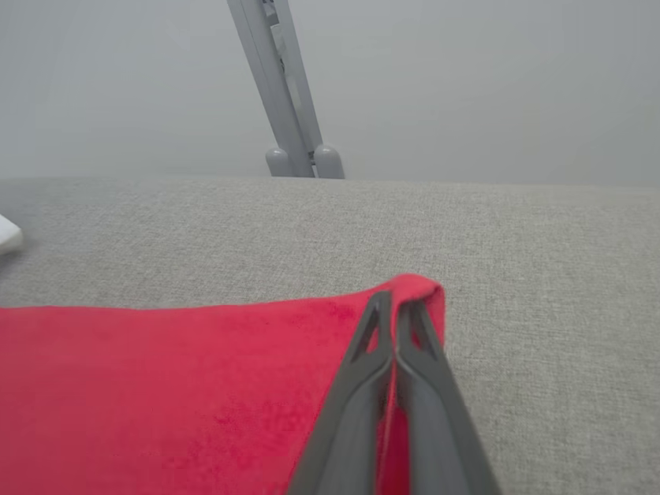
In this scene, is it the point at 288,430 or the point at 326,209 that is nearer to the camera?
the point at 288,430

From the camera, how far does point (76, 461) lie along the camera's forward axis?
0.502ft

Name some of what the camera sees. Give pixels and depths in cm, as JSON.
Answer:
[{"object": "grey stand", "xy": [278, 85], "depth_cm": 55.9}, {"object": "garment", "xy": [160, 393], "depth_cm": 16.7}]

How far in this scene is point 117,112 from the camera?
2.251ft

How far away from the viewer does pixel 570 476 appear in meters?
0.114

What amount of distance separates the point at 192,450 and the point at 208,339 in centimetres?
5.1

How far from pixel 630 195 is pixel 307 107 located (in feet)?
1.450

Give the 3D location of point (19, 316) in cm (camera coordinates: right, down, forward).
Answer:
(-16.0, 3.6, 22.1)

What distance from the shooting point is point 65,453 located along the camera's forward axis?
6.20 inches

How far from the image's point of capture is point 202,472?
0.447ft

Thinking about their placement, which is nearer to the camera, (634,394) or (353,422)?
(353,422)

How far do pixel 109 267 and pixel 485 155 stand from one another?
451 mm

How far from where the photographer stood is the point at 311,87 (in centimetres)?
54.7

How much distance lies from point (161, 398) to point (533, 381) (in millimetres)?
149

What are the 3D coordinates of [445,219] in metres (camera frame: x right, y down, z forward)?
(0.071, -0.018, 0.234)

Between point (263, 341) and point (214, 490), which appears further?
point (263, 341)

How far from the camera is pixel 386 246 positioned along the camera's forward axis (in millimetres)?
221

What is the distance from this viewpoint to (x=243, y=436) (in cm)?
14.3
